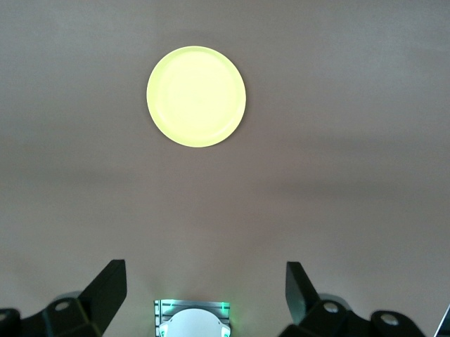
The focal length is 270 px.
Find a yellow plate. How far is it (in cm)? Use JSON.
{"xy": [195, 89], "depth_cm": 51.4}
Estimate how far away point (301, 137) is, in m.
0.551
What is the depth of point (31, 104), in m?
0.526
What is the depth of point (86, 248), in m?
0.641
